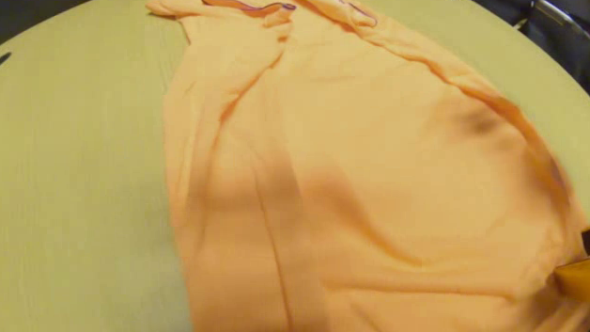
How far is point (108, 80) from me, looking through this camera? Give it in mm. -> 236 millimetres
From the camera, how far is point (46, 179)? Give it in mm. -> 171 millimetres
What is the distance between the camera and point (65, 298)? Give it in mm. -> 123 millimetres
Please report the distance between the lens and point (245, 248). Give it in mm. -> 148 millimetres
